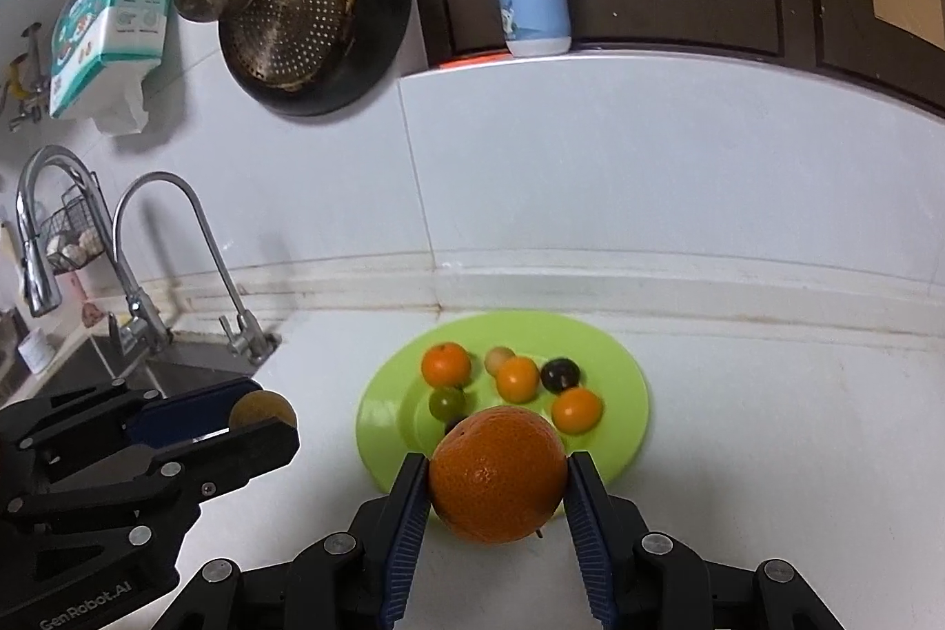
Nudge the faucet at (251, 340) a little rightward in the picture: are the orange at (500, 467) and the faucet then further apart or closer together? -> closer together
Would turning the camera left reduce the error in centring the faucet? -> yes
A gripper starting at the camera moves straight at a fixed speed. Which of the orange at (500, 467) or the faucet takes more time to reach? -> the faucet
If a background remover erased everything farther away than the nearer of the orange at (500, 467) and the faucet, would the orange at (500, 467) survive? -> yes
